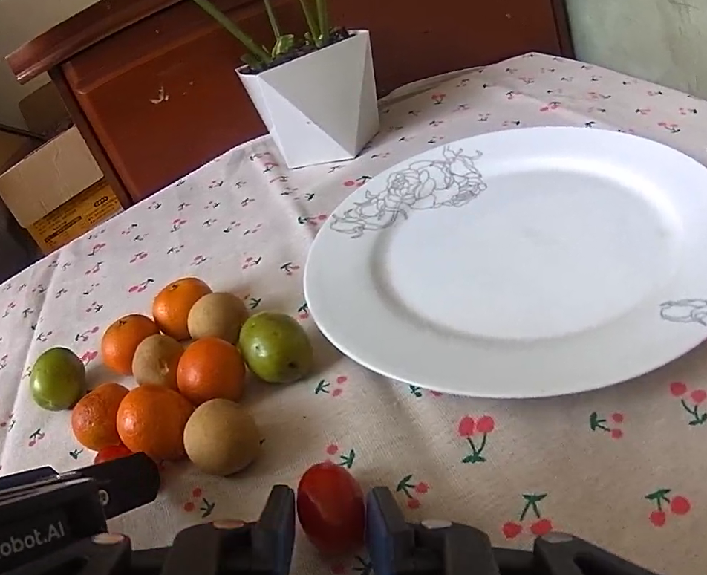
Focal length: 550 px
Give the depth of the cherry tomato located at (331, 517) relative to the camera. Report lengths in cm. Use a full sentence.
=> The camera is separated from the cherry tomato located at (331, 517) by 13.0cm.
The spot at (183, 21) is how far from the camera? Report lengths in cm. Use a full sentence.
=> The photo places the spot at (183, 21) at a depth of 38.5cm.
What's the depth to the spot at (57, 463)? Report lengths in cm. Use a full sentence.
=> From the viewpoint of this photo, the spot at (57, 463) is 22.0cm away.
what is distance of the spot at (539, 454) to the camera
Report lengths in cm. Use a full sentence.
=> The depth of the spot at (539, 454) is 16.1cm.
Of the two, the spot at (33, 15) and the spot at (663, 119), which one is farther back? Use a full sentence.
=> Out of the spot at (33, 15) and the spot at (663, 119), the one further from the camera is the spot at (33, 15).
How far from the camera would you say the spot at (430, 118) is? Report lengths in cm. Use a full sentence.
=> The spot at (430, 118) has a depth from the camera of 41.5cm.
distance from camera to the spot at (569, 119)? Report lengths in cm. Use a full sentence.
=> In camera coordinates, the spot at (569, 119) has a depth of 34.0cm.
